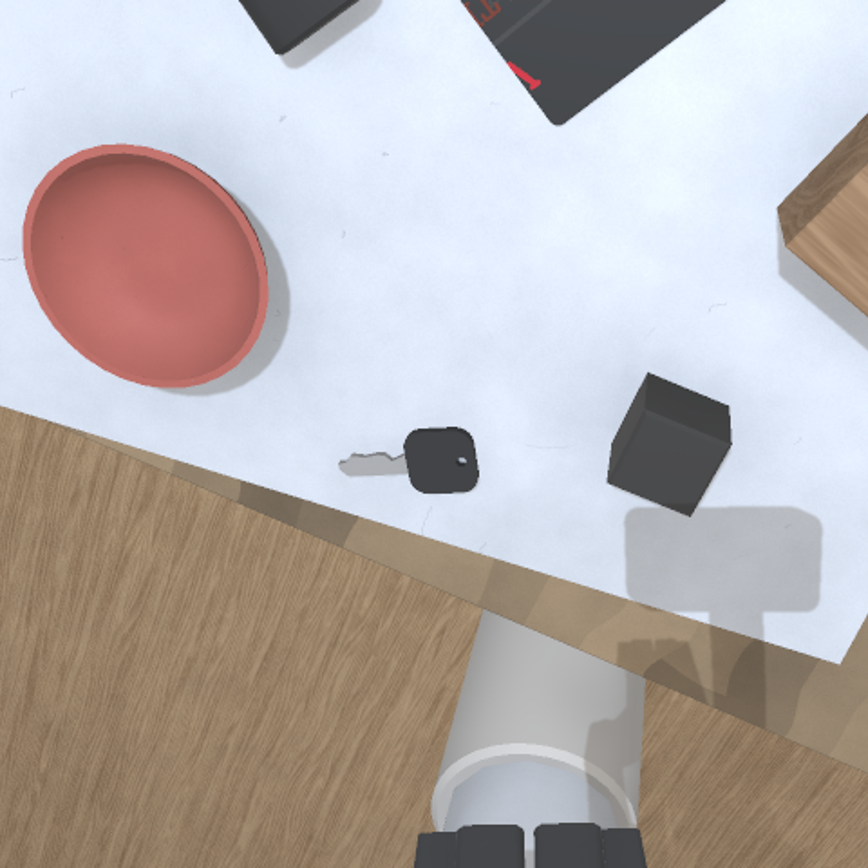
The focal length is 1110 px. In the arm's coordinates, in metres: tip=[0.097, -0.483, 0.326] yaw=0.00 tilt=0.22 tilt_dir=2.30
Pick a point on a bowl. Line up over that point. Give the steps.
Bowl: at (145, 266)
Going straight down, the gripper lands at: (641, 156)
Error right in the image ≈ -0.176 m
Error up in the image ≈ -0.039 m
Image right, in the arm's axes = (cos(yaw), sin(yaw)) = (cos(0.00), sin(0.00)) = (1.000, 0.000)
Image up, in the arm's axes = (-sin(yaw), cos(yaw)) = (0.000, 1.000)
Move = error right × image right + error up × image up = -0.176 × (1.000, 0.000) + (-0.039) × (0.000, 1.000) = (-0.176, -0.039) m
New position = tip + move = (0.097, -0.483) + (-0.176, -0.039) = (-0.079, -0.522) m
Distance to move = √((-0.176)² + (-0.039)²) = 0.180 m
Lined up before the move (within 0.02 m)? 0.180 ≥ 0.02, so no
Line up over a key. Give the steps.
Key: at (425, 462)
Going straight down, the gripper lands at: (641, 156)
Error right in the image ≈ -0.078 m
Error up in the image ≈ -0.115 m
Image right, in the arm's axes = (cos(yaw), sin(yaw)) = (cos(0.00), sin(0.00)) = (1.000, 0.000)
Image up, in the arm's axes = (-sin(yaw), cos(yaw)) = (0.000, 1.000)
Move = error right × image right + error up × image up = -0.078 × (1.000, 0.000) + (-0.115) × (0.000, 1.000) = (-0.078, -0.115) m
New position = tip + move = (0.097, -0.483) + (-0.078, -0.115) = (0.019, -0.598) m
Distance to move = √((-0.078)² + (-0.115)²) = 0.139 m
Lined up before the move (within 0.02 m)? 0.139 ≥ 0.02, so no
